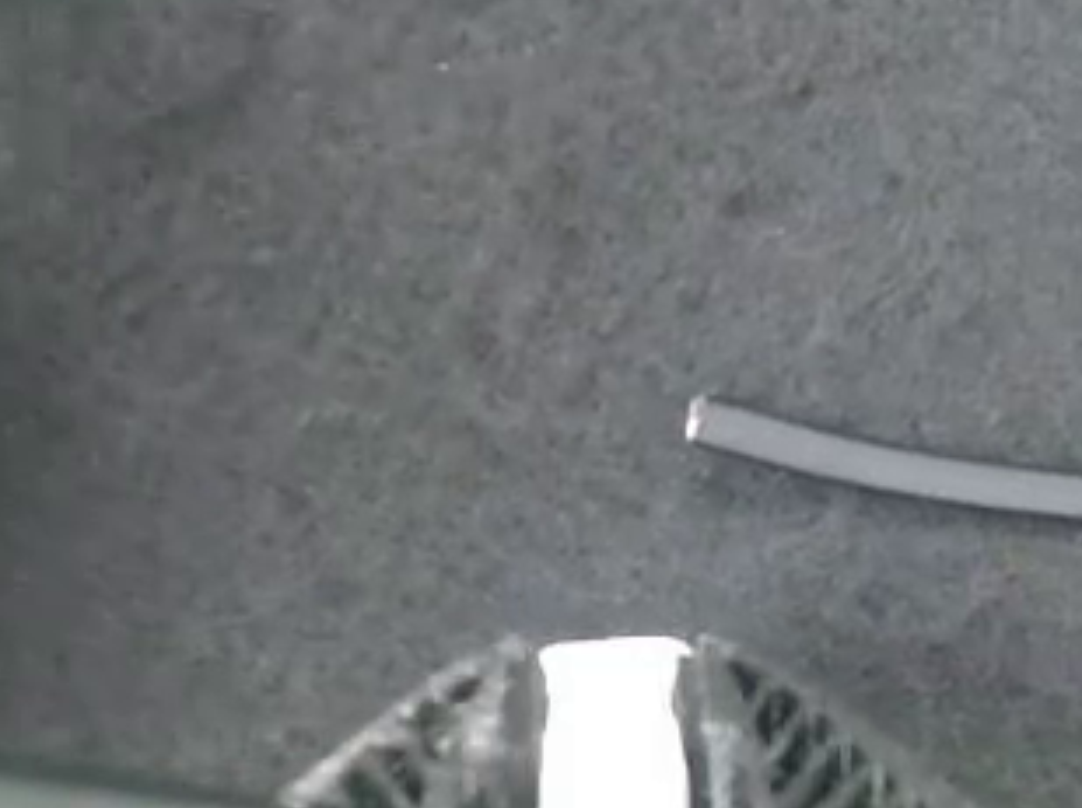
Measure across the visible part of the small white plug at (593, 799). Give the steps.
Actual span ≈ 1.1 cm
Endpoints: (537, 805), (691, 789)
Apparent span = √((691 − 537)² + (805 − 789)²) = 155 px
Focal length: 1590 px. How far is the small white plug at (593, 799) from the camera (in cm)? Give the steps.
Depth = focal length × actual span ÷ apparent span = 1590 × 1.1 ÷ 155 = 11.3 cm
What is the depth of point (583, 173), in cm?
16.5
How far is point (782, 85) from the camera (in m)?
0.168
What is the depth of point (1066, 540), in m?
0.170
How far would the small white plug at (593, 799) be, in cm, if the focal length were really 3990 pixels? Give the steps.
Depth = focal length × actual span ÷ apparent span = 3990 × 1.1 ÷ 155 = 28.3 cm
